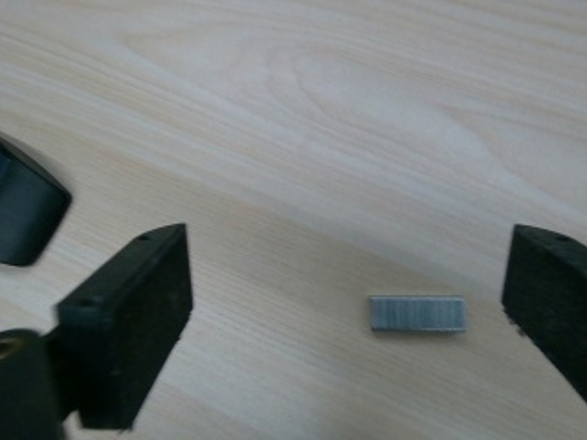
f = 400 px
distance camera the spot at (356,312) about 157 millimetres
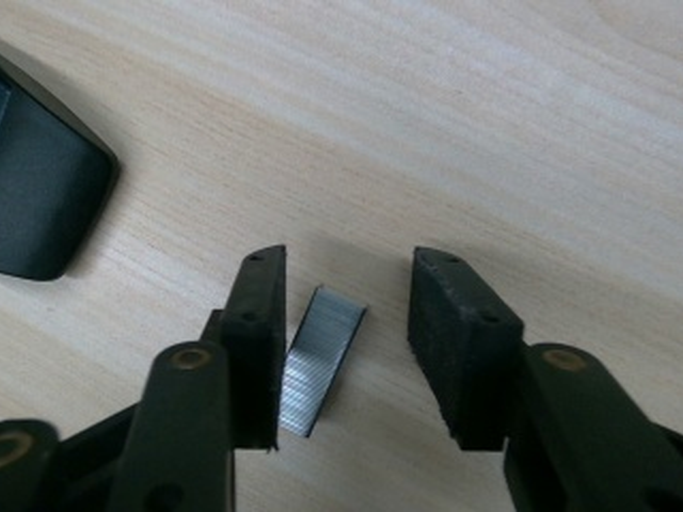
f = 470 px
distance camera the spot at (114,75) about 121 millimetres
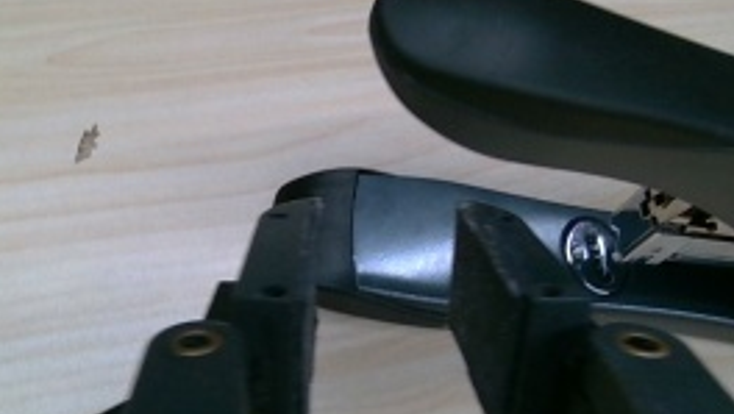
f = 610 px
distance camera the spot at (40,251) about 180 millimetres
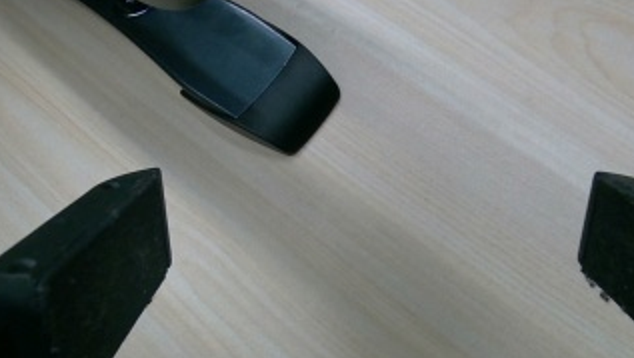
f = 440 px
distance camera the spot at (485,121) about 185 millimetres
